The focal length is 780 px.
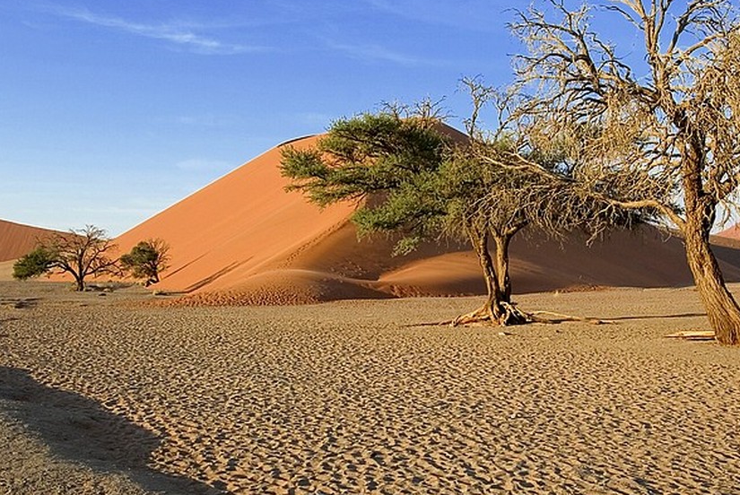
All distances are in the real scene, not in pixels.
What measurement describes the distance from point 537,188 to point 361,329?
6.71m

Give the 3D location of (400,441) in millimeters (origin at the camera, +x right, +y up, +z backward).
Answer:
(327, -2092, -8453)

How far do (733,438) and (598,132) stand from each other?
8.55 meters

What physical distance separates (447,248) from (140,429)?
137ft

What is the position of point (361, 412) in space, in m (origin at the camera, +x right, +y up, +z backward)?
(-0.12, -2.12, -10.09)

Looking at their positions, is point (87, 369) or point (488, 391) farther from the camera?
point (87, 369)

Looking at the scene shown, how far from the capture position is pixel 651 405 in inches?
412

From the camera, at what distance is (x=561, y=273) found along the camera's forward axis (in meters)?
51.3

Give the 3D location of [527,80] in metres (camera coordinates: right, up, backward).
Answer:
(3.31, 3.51, -16.35)

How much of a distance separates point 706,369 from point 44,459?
35.8ft

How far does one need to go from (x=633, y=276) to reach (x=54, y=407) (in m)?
53.8

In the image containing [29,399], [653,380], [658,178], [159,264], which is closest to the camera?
[29,399]

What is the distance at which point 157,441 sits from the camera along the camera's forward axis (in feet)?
27.5

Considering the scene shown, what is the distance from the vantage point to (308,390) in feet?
38.5

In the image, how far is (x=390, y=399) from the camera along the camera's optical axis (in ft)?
36.1

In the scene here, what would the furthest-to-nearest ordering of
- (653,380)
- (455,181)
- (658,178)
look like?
(455,181)
(658,178)
(653,380)

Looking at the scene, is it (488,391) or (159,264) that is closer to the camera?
(488,391)

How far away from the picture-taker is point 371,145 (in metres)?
24.9

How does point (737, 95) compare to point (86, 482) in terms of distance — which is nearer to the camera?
point (86, 482)

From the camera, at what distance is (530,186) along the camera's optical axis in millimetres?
18253

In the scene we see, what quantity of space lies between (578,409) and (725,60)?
7.35 m

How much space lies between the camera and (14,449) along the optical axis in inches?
286

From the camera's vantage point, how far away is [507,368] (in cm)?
1409
